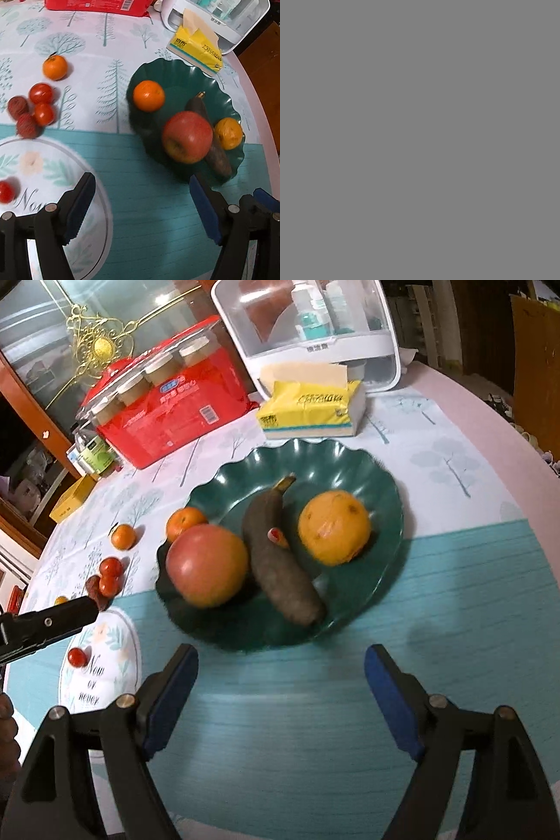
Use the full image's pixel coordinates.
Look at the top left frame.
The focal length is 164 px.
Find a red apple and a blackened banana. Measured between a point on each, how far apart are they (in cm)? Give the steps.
Red apple: pixel (187, 137), depth ~ 18.3 cm
Blackened banana: pixel (217, 155), depth ~ 22.2 cm
Difference across the image ~ 6.7 cm
Depth difference = 22.2 - 18.3 = 3.9 cm
Total distance = sqrt(difference across the image**2 + depth difference**2) = sqrt(6.7**2 + 3.9**2) = 7.8 cm
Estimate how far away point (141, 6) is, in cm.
34.1
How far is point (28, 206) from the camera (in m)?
0.14
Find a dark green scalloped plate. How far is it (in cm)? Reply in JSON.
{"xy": [227, 102], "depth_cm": 30.9}
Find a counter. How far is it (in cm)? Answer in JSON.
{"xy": [147, 209], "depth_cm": 19.2}
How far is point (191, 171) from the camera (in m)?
0.21
